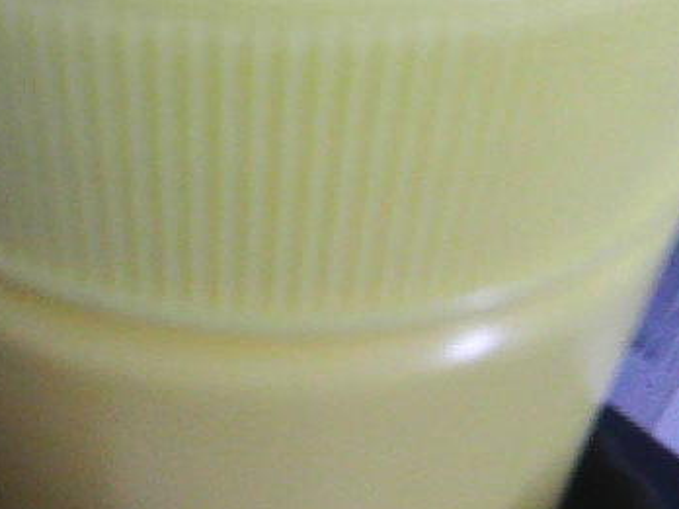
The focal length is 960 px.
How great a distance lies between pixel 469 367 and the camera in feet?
0.17

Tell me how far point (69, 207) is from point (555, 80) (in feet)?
0.08

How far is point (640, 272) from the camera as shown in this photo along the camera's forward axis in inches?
2.86

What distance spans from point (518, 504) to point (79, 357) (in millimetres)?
41

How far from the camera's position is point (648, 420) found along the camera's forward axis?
915 millimetres

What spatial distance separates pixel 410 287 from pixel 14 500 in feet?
0.13

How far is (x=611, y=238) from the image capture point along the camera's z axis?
6.6 cm

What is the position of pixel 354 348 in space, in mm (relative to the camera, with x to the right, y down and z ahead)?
(1, 4, 46)

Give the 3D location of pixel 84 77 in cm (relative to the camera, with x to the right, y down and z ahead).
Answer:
(-1.0, -0.7, 3.8)

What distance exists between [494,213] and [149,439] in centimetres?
2.0

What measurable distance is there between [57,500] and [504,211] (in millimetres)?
39

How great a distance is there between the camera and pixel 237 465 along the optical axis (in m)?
0.05

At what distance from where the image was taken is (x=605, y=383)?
0.07 metres

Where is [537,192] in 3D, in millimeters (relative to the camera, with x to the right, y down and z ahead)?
(10, -3, 51)

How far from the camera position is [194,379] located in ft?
0.15

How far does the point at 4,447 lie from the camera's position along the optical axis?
0.05 metres

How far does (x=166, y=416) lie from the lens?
0.05 meters
